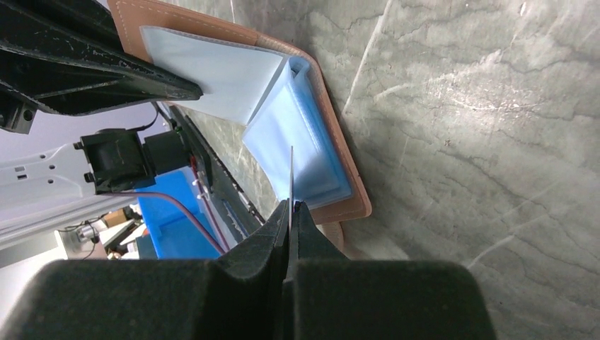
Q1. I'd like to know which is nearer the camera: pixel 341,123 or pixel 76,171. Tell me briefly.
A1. Pixel 341,123, it seems.

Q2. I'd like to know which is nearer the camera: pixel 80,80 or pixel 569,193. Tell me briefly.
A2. Pixel 569,193, it seems.

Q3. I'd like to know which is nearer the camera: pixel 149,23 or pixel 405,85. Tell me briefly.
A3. Pixel 405,85, it seems.

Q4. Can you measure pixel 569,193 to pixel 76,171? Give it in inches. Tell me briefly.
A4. I get 19.0 inches.

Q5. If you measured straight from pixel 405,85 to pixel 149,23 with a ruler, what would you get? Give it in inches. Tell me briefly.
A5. About 4.4 inches.

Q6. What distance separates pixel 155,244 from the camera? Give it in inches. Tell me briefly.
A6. Estimated at 23.7 inches.

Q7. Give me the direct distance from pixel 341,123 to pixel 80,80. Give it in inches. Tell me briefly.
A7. I'd say 5.5 inches.

